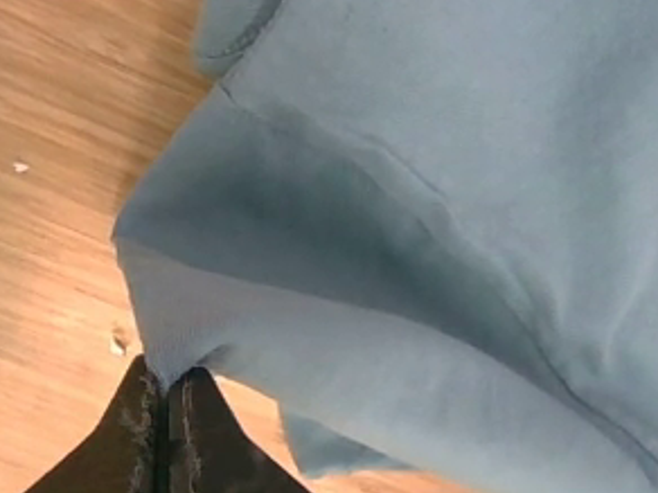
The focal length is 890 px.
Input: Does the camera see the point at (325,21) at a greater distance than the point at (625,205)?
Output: No.
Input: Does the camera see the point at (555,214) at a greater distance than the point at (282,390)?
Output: Yes.
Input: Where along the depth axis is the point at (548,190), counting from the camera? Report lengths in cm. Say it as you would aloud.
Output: Twenty-seven centimetres.
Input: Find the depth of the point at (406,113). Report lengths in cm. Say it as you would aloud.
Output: Twenty-five centimetres.
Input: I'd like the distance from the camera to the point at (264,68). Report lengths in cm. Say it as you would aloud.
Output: Twenty-four centimetres.
